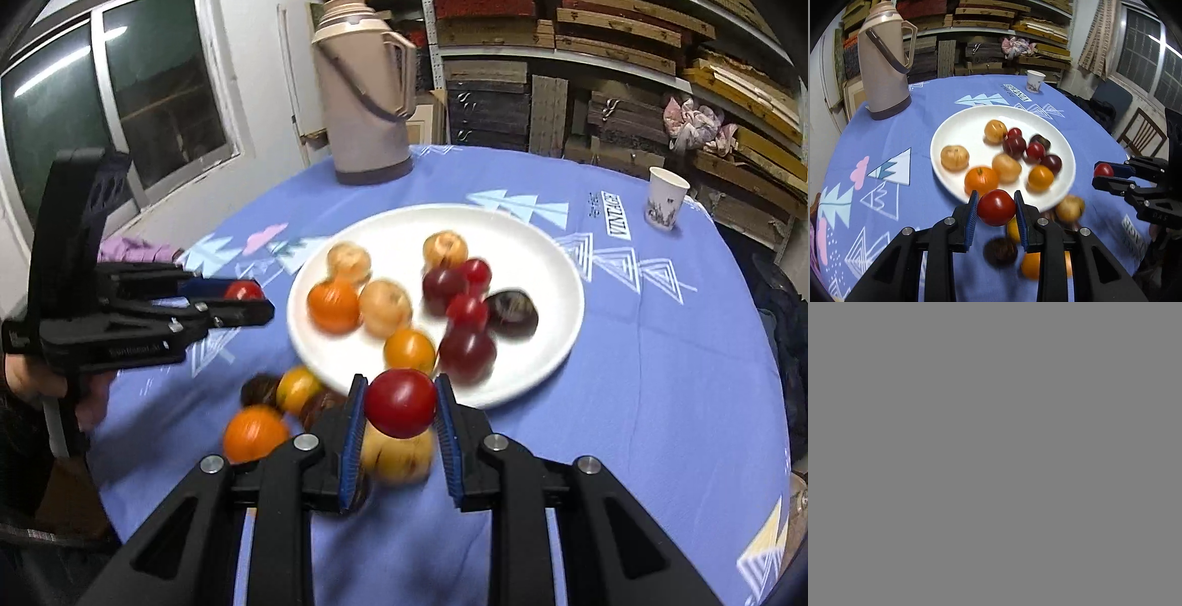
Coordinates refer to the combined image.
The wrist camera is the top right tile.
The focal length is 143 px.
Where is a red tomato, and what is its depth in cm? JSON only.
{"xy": [996, 207], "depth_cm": 10.0}
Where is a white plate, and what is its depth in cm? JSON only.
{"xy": [959, 130], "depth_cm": 27.9}
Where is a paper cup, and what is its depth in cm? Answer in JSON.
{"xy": [1034, 81], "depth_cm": 48.3}
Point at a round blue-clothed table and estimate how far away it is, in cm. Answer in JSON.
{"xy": [880, 144], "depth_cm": 25.2}
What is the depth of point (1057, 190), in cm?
20.5
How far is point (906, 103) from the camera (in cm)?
36.1
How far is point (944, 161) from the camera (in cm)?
20.2
